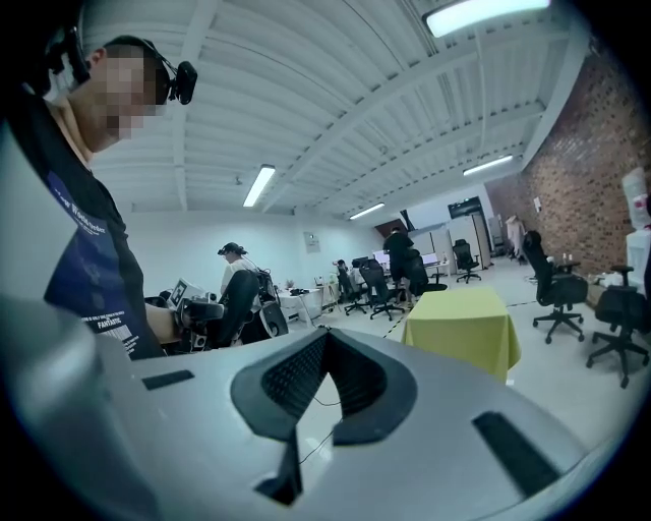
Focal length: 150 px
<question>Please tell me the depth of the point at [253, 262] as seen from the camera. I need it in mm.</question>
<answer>3172 mm.</answer>
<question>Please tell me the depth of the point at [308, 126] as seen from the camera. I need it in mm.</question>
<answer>1602 mm.</answer>
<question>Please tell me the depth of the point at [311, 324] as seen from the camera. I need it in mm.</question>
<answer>2785 mm.</answer>
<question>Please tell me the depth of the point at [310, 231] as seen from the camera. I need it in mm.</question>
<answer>4192 mm.</answer>
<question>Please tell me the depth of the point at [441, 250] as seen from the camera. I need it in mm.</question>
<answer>4433 mm.</answer>
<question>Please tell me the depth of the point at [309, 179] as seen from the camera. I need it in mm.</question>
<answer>2915 mm.</answer>
